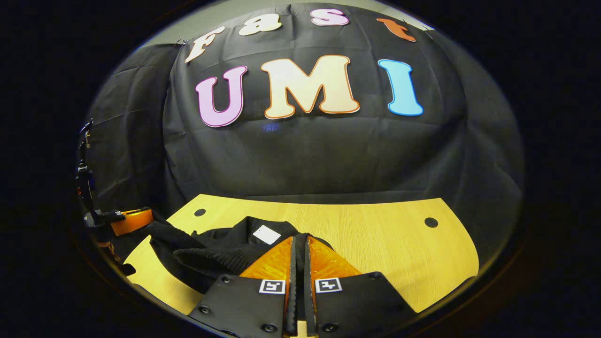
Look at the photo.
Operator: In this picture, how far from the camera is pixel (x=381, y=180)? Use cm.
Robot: 57.8
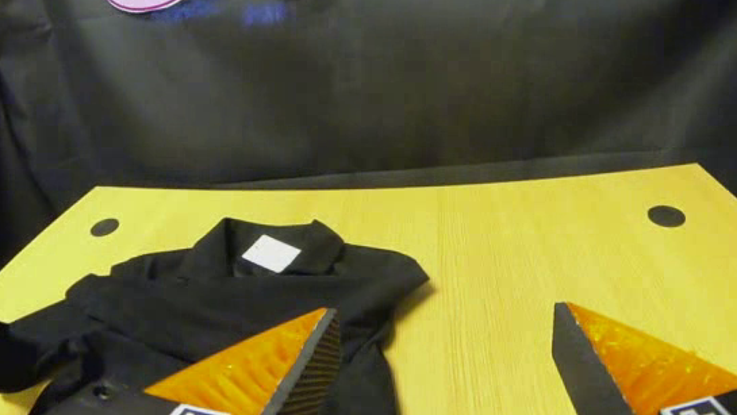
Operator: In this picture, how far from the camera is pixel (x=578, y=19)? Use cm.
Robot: 59.7
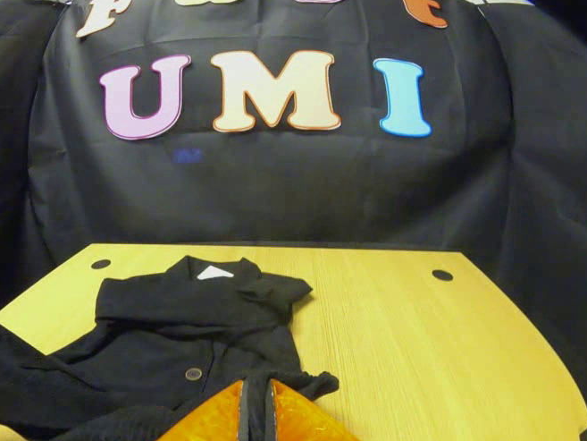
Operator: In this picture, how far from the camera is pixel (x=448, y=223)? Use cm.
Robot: 89.3
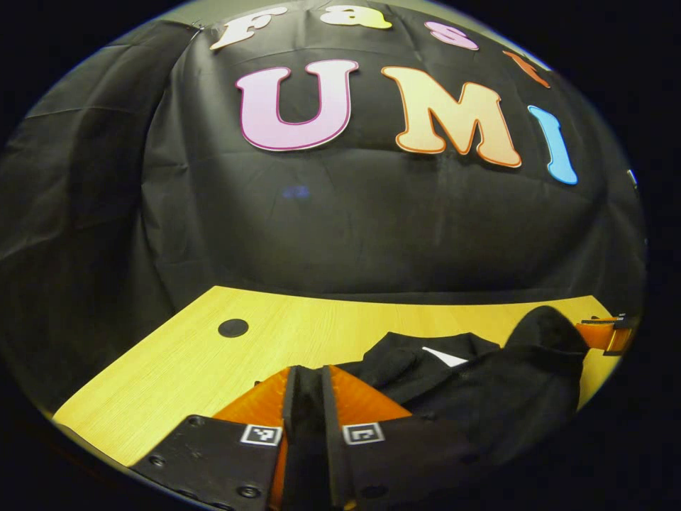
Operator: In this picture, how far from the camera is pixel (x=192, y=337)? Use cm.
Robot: 26.0
